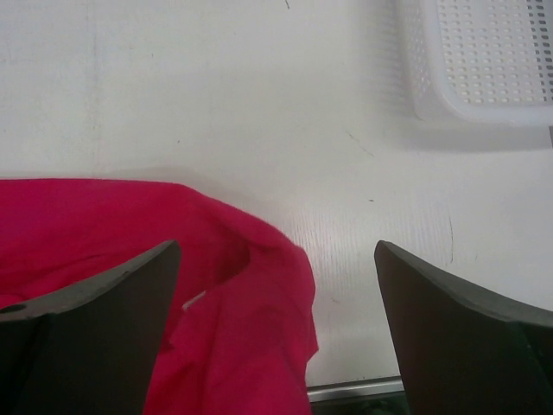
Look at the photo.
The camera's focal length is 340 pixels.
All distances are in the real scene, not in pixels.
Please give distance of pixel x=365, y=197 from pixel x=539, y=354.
roughly 30.4 centimeters
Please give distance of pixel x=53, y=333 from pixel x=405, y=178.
roughly 34.7 centimeters
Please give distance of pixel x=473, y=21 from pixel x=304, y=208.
roughly 29.0 centimeters
